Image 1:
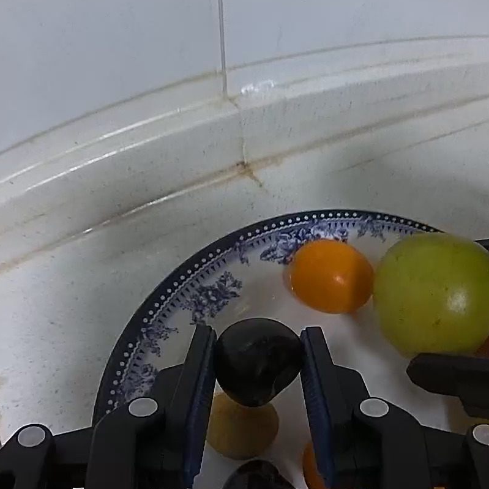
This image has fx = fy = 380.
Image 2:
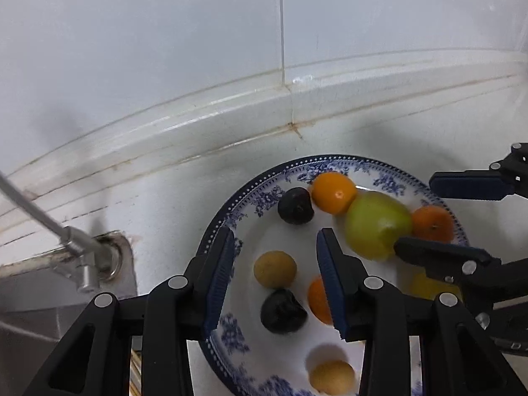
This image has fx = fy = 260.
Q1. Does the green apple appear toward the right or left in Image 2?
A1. Right.

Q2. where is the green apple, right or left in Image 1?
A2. Right.

